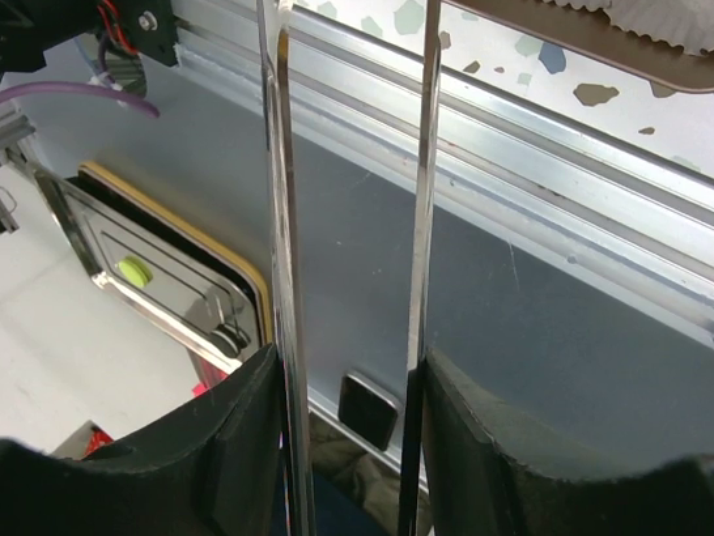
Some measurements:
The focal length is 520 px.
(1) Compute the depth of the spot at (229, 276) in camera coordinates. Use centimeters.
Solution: 55 cm
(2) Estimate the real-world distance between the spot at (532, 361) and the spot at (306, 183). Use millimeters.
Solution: 221 mm
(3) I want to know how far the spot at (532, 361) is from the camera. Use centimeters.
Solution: 38 cm
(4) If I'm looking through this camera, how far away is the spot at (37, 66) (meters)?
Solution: 0.38 m
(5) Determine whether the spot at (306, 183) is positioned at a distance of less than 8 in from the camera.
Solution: no
